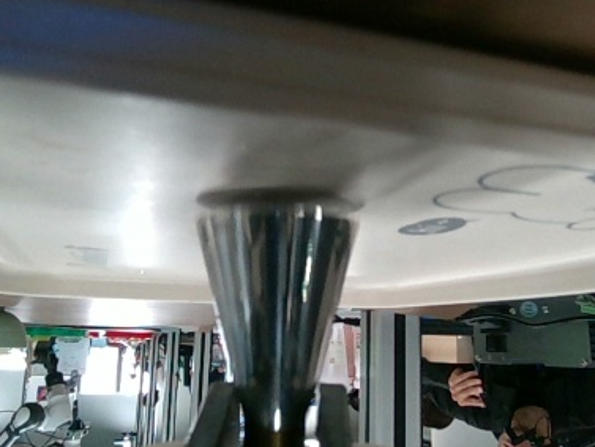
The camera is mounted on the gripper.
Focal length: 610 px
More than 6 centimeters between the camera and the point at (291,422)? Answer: yes
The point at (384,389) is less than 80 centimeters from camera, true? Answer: yes
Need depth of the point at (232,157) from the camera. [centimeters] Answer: 10.6 centimeters
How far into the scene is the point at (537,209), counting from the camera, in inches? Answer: 5.8 inches
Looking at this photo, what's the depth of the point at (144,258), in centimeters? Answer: 23.3 centimeters
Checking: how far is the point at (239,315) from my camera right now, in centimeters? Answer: 13.9 centimeters
